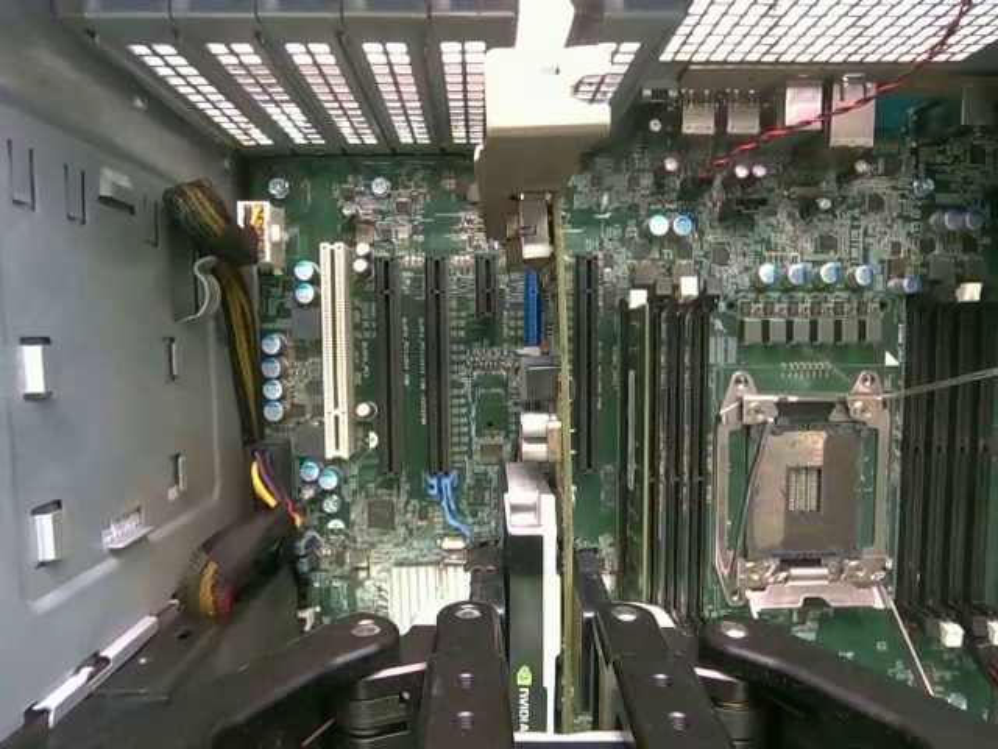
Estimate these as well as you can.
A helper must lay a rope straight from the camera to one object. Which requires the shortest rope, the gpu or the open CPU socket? the gpu
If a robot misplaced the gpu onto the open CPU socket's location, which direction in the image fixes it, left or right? left
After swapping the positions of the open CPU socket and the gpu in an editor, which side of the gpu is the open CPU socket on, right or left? left
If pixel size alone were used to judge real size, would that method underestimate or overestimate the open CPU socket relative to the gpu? underestimate
